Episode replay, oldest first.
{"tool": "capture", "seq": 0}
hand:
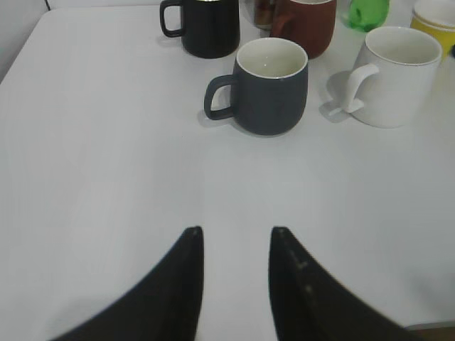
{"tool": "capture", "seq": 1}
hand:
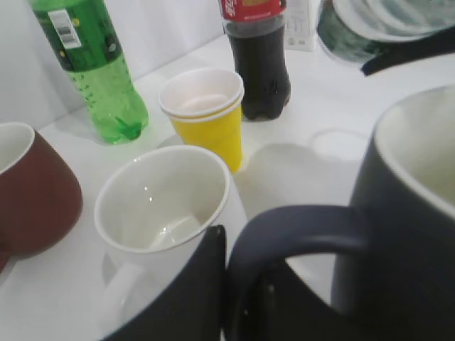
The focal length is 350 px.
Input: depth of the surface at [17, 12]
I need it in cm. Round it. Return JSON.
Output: {"answer_cm": 37}
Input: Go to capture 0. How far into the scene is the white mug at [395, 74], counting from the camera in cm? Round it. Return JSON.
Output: {"answer_cm": 37}
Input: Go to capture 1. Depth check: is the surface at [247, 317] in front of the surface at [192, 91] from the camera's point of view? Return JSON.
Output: {"answer": true}
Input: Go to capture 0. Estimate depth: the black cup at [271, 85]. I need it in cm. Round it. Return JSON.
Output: {"answer_cm": 35}
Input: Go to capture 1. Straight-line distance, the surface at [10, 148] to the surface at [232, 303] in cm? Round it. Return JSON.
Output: {"answer_cm": 28}
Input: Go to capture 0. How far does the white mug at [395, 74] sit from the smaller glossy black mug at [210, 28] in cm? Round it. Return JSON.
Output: {"answer_cm": 25}
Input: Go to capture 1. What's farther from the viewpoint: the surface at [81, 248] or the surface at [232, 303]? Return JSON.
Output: {"answer": "surface at [81, 248]"}
